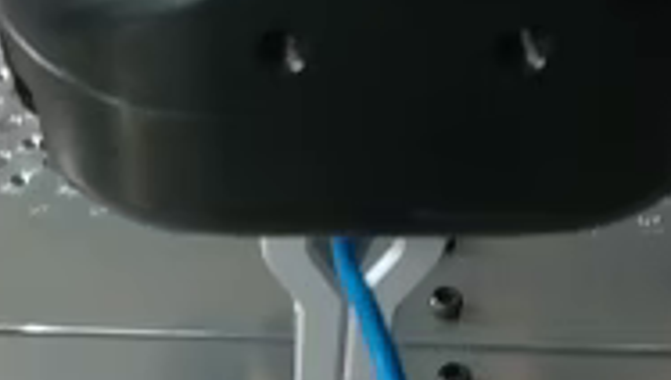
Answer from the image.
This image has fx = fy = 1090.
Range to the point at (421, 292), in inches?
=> Somewhere near 13.2 in.
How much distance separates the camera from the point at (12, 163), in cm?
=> Roughly 37.7 cm from the viewpoint.
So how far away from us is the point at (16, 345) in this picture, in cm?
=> It's roughly 31.3 cm from the lens.
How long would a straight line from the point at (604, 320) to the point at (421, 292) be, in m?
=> They're about 0.054 m apart.
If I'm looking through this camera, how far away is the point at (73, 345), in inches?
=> That's 12.4 in.
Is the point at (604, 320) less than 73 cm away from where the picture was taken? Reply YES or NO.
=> YES
